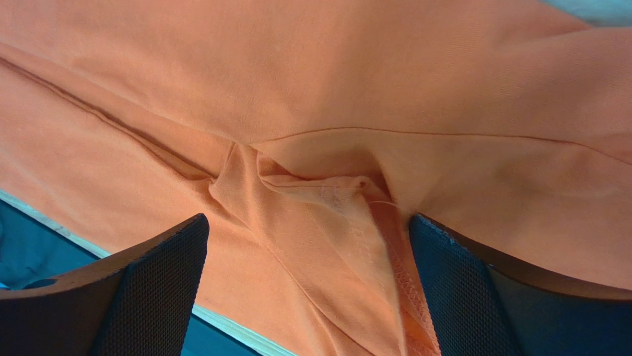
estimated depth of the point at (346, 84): 6 inches
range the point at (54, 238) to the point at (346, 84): 11 inches
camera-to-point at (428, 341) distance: 7 inches
